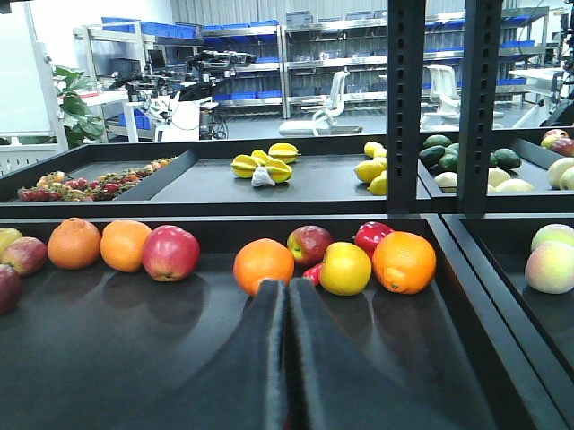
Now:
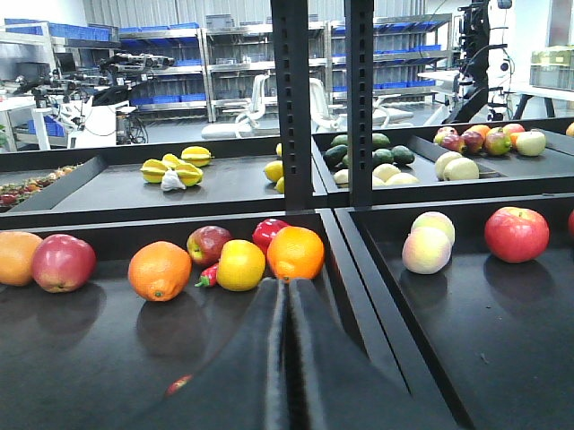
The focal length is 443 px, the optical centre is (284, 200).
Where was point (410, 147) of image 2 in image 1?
[514, 150]
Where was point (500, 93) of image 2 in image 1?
out of view
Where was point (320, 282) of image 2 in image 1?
[430, 294]
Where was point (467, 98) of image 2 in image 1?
[571, 99]
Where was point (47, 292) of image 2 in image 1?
[155, 280]
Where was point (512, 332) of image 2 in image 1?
out of view
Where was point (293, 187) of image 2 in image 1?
[397, 190]
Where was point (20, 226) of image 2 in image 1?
[125, 214]
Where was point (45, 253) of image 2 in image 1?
[155, 242]
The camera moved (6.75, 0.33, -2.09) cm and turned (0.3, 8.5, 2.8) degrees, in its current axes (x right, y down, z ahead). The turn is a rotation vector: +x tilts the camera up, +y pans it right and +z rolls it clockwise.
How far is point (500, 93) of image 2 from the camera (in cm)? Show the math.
In image 1: out of view, so can't triangulate
Estimated depth ~ 228.6 cm
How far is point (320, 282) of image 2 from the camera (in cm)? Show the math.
In image 1: (430, 294)
Lens distortion: small
With the camera's turn undone = (430, 294) rotated by (-0.3, -8.5, -2.8) degrees = (364, 287)
Shift in x = 364 - 320 = 44 px
Pixels from centre = 364 - 284 = 80 px
Depth = (focal length * move right - pixels from centre * move ahead) / shift = (443 * 6.75 - 80 * (-2.09)) / 44 = (2990.25 - (-167.2)) / 44 = 3157.45 / 44 = 71.8 cm
